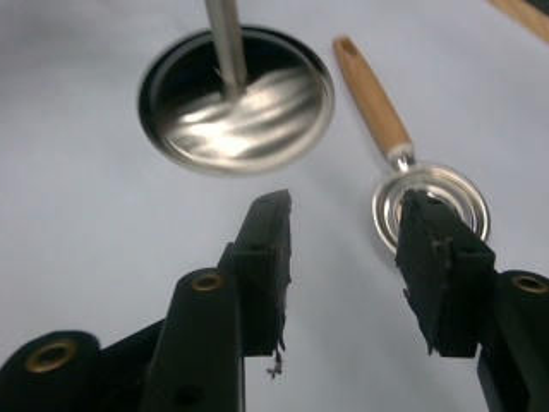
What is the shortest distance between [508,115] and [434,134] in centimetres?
6.5

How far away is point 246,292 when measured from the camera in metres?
0.080

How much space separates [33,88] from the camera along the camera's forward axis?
29.9cm

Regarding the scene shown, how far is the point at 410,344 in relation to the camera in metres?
0.208

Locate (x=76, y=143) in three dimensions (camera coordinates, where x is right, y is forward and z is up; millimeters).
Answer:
(-139, 276, 44)

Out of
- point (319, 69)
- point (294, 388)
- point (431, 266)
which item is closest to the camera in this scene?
point (431, 266)

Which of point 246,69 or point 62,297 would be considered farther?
point 246,69

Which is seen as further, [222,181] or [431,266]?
[222,181]

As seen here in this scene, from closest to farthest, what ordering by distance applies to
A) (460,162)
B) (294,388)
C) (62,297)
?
1. (294,388)
2. (62,297)
3. (460,162)

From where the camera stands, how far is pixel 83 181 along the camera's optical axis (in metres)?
0.262

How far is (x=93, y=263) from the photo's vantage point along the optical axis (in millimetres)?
236

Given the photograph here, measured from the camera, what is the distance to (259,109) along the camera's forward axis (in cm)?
27.8

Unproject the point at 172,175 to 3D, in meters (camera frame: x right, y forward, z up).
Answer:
(-0.069, 0.261, 0.020)

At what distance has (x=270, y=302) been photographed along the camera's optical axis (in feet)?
0.264

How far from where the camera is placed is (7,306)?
22.7cm

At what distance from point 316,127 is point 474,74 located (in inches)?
5.74

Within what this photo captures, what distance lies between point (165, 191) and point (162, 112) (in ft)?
0.214

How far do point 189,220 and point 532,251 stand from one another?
0.224 m

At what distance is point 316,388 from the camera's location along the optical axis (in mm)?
201

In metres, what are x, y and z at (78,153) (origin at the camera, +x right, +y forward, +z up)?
(-0.136, 0.272, 0.036)

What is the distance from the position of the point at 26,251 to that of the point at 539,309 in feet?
0.879

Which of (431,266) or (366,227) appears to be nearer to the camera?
(431,266)

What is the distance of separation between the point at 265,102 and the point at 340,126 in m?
0.059
